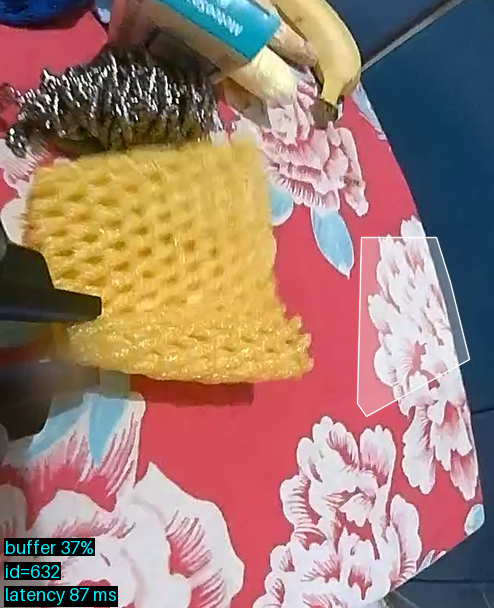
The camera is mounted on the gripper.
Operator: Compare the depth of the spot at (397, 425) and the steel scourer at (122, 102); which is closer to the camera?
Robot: The steel scourer at (122, 102).
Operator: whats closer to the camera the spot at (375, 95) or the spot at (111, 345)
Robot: The spot at (111, 345).
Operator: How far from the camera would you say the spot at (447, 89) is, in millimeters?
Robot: Approximately 455 mm.
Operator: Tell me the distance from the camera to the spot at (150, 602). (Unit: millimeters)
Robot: Approximately 119 mm.
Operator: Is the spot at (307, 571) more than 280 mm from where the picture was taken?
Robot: No.
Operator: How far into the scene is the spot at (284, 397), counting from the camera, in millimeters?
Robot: Approximately 181 mm.
